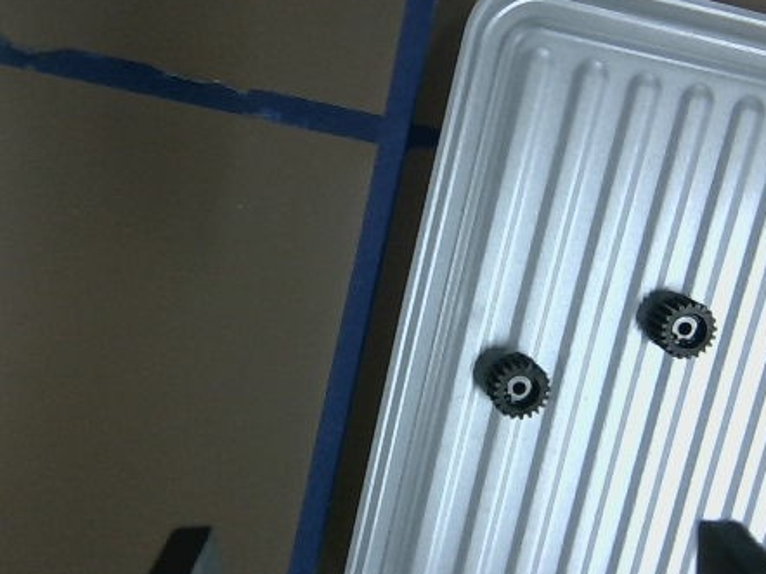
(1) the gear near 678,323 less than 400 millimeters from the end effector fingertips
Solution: Yes
